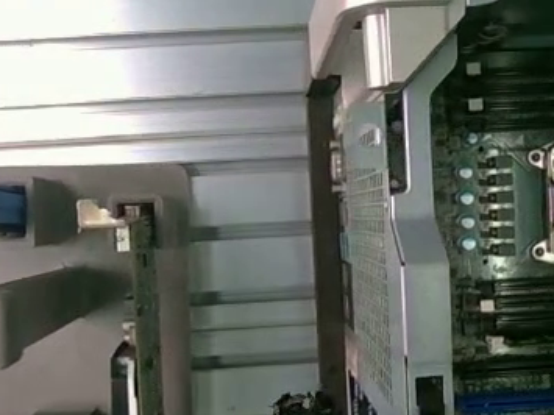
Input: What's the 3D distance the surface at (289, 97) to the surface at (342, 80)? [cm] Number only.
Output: 6.0
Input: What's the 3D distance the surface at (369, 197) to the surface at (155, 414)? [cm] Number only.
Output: 16.7
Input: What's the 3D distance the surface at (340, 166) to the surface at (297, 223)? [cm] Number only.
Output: 5.1
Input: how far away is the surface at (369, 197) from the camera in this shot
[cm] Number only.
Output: 26.4
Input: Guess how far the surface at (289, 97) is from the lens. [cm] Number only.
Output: 37.9
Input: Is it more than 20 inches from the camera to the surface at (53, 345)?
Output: no
